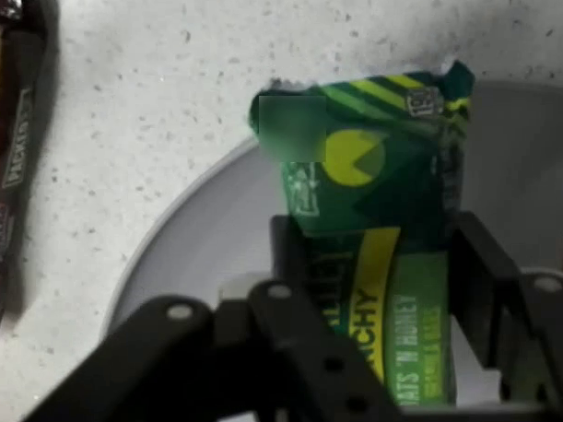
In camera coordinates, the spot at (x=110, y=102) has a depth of 0.231 m.
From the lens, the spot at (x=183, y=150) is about 0.238 m away.
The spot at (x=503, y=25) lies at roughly 0.219 m from the camera.
